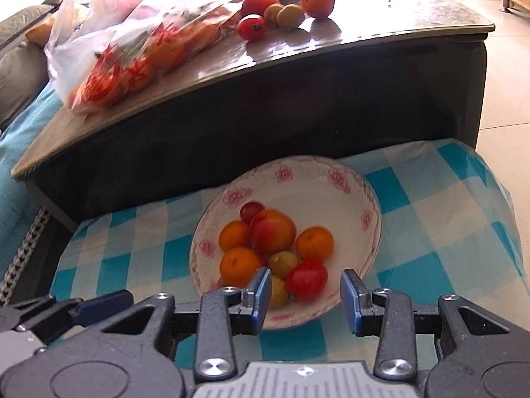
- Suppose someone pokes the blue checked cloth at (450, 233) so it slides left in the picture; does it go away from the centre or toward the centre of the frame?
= toward the centre
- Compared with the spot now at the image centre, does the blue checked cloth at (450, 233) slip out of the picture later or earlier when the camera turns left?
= earlier
